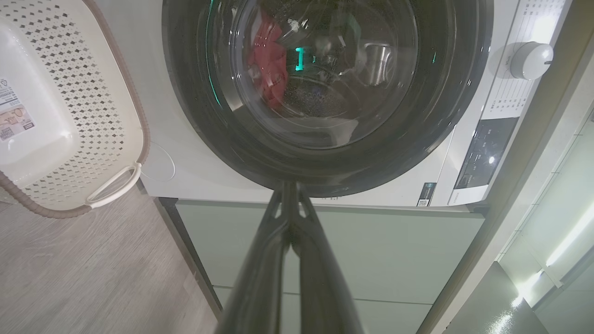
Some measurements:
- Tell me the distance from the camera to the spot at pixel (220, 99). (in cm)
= 41.6
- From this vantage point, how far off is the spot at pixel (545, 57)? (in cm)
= 33.9
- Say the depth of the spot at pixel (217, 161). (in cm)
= 52.7
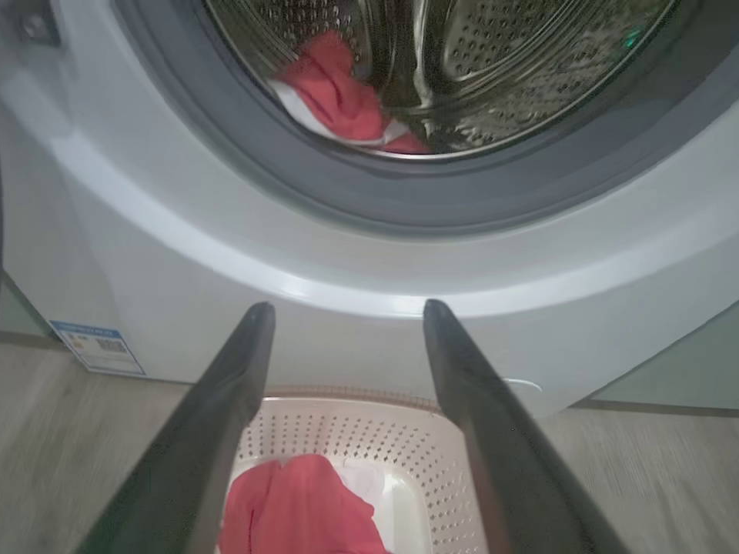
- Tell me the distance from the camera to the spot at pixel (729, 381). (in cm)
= 47.7
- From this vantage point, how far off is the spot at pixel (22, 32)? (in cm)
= 18.5
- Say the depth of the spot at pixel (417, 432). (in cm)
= 41.7
